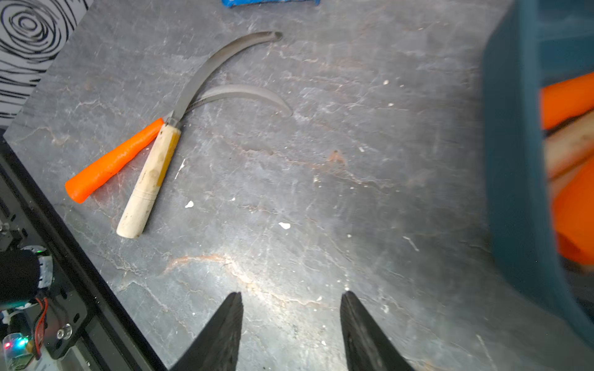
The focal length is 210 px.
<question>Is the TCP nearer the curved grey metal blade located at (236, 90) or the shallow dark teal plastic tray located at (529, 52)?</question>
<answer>the shallow dark teal plastic tray</answer>
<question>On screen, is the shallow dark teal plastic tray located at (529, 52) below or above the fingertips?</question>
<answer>above</answer>
